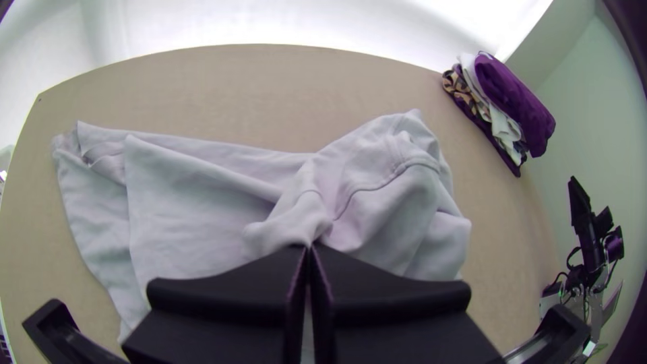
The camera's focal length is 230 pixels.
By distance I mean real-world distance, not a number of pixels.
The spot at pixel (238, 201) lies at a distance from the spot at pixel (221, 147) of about 2.7 inches.
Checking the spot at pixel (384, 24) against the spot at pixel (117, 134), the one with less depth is the spot at pixel (117, 134).
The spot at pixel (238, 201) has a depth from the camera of 7.7 inches.
